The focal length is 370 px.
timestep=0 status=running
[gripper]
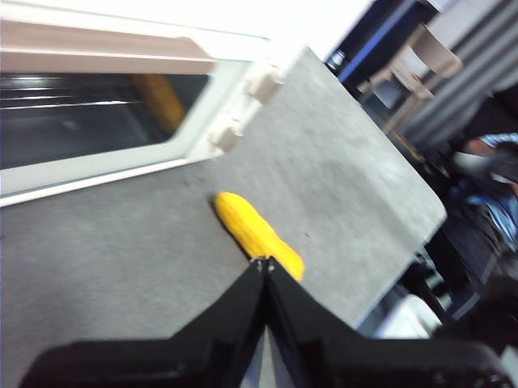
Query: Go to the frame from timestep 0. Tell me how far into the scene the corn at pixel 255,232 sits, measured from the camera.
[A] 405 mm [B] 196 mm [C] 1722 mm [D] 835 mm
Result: A
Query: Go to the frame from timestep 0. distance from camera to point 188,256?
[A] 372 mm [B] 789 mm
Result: A
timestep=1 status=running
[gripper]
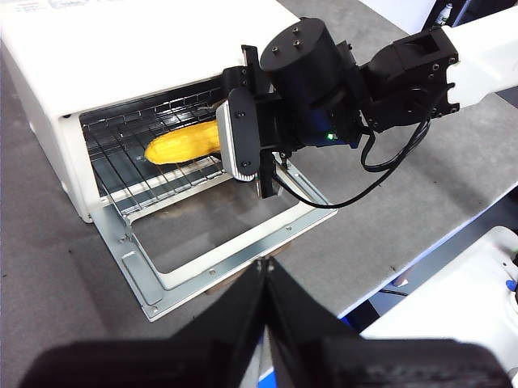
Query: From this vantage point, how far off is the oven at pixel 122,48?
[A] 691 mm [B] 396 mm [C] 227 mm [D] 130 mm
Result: B
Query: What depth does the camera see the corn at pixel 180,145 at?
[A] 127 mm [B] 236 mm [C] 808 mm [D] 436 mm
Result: D
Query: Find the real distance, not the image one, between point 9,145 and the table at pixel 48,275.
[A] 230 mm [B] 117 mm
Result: A
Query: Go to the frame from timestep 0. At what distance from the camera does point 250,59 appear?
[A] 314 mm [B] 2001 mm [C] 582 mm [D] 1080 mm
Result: A
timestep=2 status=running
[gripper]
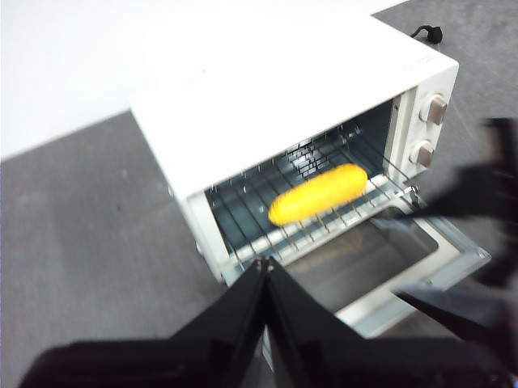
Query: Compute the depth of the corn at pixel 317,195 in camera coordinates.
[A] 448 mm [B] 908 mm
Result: A
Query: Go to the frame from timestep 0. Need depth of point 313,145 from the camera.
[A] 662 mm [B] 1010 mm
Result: A
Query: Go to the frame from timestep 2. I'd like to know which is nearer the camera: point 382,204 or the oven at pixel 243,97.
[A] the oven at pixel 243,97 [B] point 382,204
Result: A
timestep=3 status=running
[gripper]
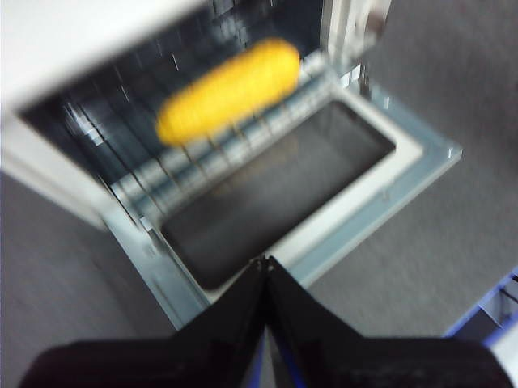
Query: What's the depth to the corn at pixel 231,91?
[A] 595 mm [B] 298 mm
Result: B
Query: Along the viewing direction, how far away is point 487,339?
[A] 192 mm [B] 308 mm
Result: B
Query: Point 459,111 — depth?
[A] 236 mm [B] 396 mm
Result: B
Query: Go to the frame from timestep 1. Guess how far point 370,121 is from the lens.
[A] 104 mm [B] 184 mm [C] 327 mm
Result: C
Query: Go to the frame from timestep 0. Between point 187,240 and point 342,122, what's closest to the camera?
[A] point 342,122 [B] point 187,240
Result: B
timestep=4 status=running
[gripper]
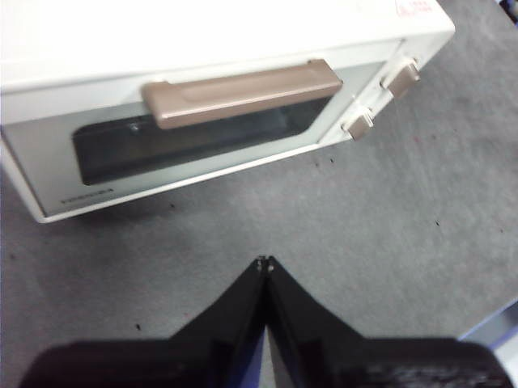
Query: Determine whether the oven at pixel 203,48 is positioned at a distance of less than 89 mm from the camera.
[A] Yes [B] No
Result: B
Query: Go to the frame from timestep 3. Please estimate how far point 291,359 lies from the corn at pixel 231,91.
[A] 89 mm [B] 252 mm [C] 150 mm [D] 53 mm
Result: B
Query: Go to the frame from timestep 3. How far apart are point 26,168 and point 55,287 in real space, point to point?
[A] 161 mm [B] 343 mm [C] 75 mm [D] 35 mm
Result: A
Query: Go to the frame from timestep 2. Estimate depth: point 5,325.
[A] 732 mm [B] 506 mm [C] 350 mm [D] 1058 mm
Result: B
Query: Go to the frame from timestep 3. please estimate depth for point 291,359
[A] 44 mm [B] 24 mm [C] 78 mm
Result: C
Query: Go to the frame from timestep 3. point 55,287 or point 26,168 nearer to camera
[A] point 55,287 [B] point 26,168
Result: B
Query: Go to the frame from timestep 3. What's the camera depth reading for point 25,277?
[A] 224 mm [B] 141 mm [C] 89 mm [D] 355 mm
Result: D
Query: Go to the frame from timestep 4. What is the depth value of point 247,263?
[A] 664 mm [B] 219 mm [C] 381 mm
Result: C
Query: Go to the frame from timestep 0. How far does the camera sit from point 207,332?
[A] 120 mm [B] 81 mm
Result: B
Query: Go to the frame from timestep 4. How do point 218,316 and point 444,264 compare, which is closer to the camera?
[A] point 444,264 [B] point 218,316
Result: B
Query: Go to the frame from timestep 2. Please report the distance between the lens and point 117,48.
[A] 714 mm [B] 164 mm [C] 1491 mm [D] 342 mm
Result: A
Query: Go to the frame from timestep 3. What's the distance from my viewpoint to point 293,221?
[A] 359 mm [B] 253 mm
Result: A
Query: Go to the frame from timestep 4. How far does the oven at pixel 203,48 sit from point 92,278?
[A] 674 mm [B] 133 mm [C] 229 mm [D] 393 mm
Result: C
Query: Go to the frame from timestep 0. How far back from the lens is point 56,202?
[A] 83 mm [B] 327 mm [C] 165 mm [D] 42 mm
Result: B
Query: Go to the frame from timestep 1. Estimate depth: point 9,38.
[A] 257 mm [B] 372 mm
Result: B
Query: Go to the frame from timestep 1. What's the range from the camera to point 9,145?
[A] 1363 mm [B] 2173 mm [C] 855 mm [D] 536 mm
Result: D
